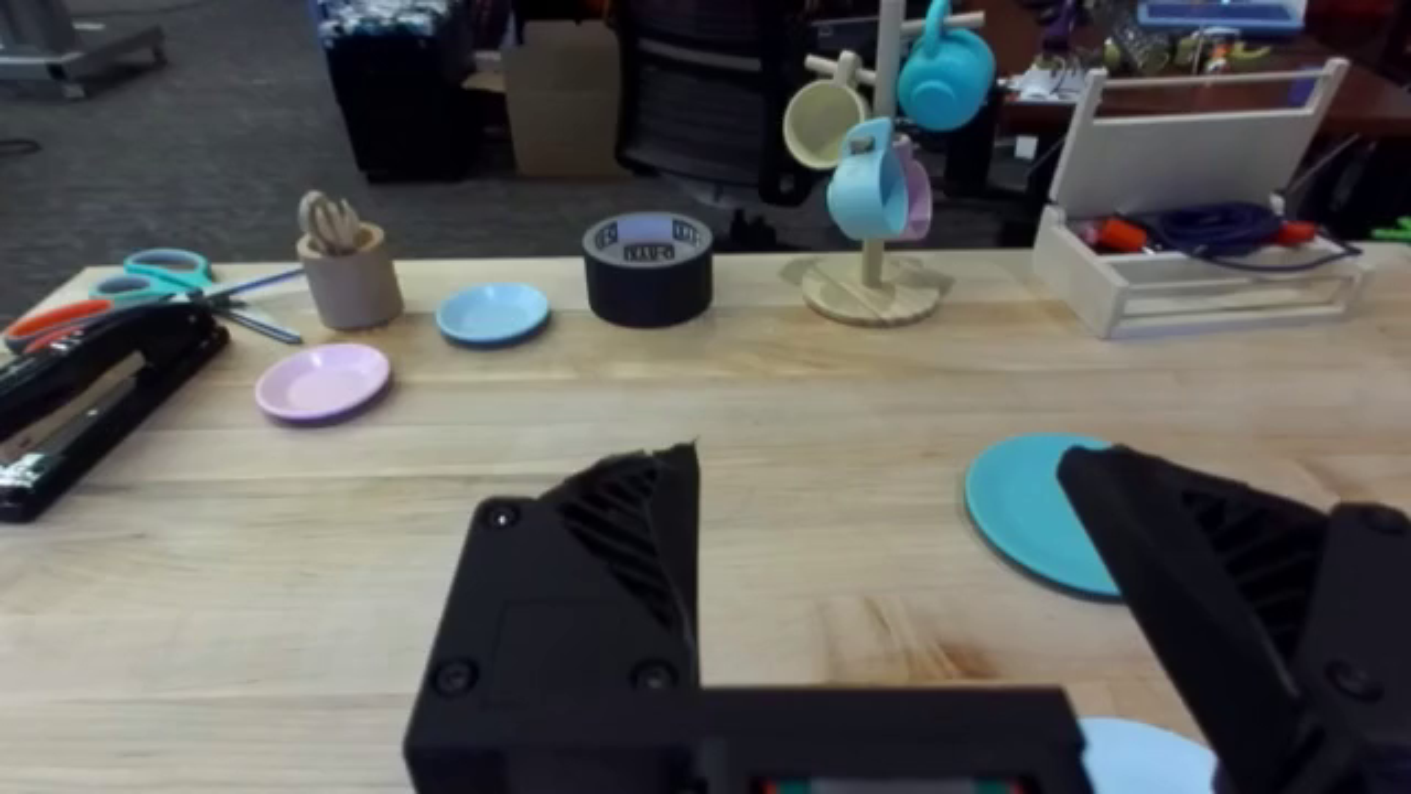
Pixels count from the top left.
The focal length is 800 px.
Ignore everything else; how wide is the black tape roll?
a) 2 inches
b) 3 inches
c) 7 inches
Answer: b)
Please tell me the depth of the black tape roll as seen from the camera.
a) 14 inches
b) 23 inches
Answer: b)
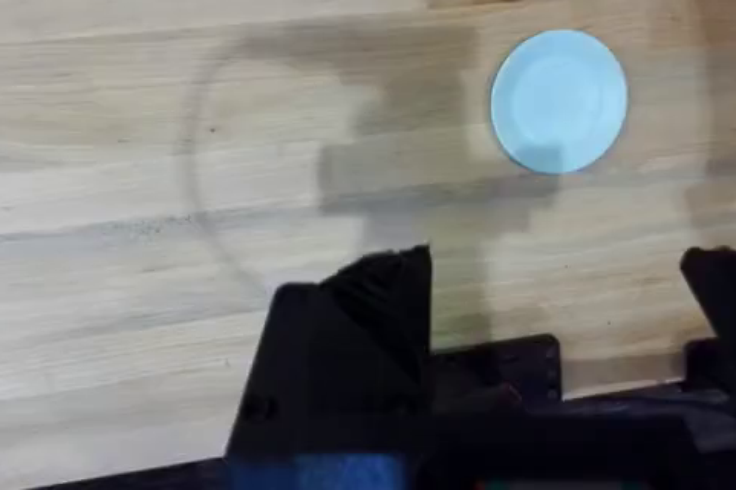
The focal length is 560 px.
Ignore everything else; how wide is the blue plate?
a) 8 inches
b) 5 inches
c) 14 inches
Answer: b)
Please tell me the depth of the blue plate as seen from the camera.
a) 5 inches
b) 8 inches
c) 12 inches
d) 18 inches
Answer: d)
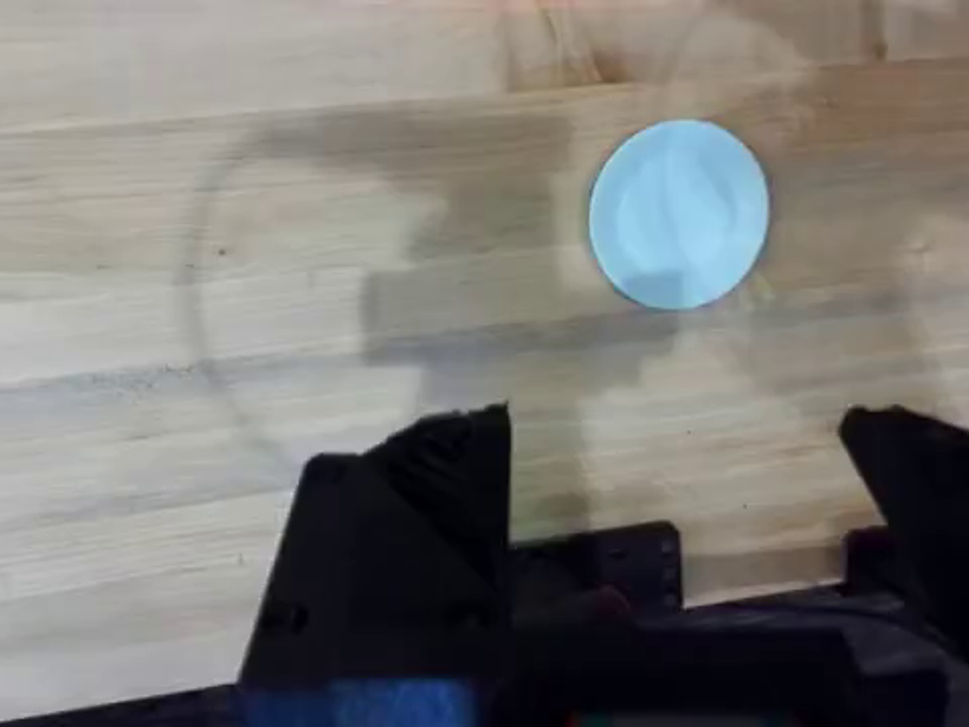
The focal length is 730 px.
Please tell me the depth of the blue plate as seen from the camera.
a) 32 inches
b) 10 inches
c) 58 inches
d) 18 inches
Answer: d)
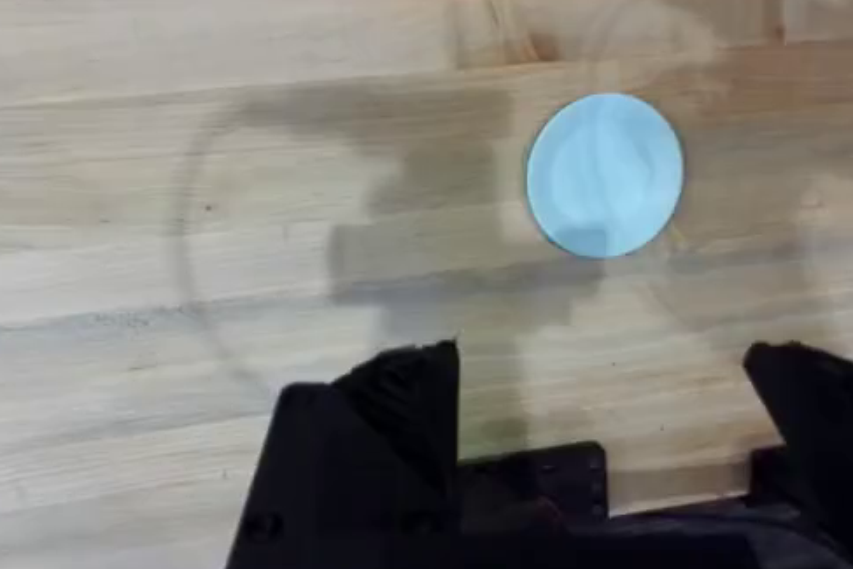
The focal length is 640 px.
Please tell me the depth of the blue plate as seen from the camera.
a) 18 inches
b) 9 inches
c) 4 inches
Answer: a)
